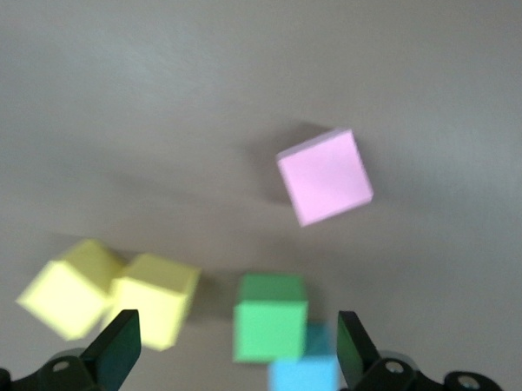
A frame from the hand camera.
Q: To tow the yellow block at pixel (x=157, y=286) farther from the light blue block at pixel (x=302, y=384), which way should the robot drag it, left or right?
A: left
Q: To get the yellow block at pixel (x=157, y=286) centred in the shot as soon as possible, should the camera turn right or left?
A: left
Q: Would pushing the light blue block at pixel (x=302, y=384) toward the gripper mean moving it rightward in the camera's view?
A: no
